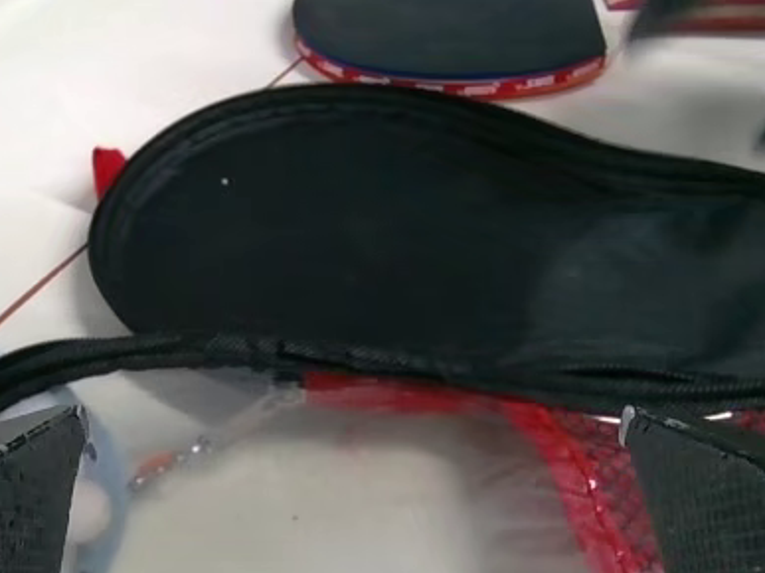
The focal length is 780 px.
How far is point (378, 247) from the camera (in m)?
0.271
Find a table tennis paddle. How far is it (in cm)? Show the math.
Position in the image: (449, 10)
Opposite edges: (291, 19), (599, 19)
Size in pixels = 599 − 291 = 308 px
Physical size ≈ 14.5 cm
Depth = focal length × physical size / size in pixels = 780 × 14.5 / 308 = 36.7 cm
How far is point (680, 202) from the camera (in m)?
0.278
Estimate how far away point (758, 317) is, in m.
0.241
